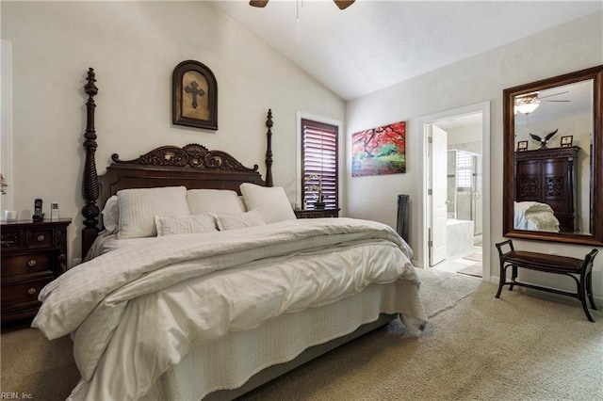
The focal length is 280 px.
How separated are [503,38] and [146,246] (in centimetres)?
393

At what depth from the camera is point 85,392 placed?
962 mm

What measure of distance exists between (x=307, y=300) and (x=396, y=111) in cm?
357

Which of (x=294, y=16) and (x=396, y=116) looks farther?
(x=396, y=116)

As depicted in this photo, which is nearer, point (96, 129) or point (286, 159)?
point (96, 129)

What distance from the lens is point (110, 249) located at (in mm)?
1920

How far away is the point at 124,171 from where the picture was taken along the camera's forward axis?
9.64 feet

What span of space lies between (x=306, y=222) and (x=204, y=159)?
6.47 ft

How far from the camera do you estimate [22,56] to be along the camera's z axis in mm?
2512

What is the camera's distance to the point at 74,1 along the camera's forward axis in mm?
2732

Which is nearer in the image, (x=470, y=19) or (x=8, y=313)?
(x=8, y=313)

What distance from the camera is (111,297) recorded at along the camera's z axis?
1.01 metres

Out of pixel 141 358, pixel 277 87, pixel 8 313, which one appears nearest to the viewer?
pixel 141 358

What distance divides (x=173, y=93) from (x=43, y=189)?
1.60m

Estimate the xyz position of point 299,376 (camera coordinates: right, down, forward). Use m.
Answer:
(-0.01, 1.00, 1.59)

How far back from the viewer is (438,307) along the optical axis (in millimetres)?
2566

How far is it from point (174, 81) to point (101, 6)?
3.02 feet

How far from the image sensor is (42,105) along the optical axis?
2592mm

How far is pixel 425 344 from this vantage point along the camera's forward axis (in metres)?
1.91

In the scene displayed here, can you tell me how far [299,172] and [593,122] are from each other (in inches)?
129

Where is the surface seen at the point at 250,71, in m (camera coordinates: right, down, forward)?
(-0.71, -1.80, 3.90)

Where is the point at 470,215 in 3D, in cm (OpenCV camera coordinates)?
(362, 31, 601)

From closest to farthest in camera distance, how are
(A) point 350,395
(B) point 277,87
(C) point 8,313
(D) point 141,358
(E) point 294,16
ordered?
(D) point 141,358 < (A) point 350,395 < (C) point 8,313 < (E) point 294,16 < (B) point 277,87
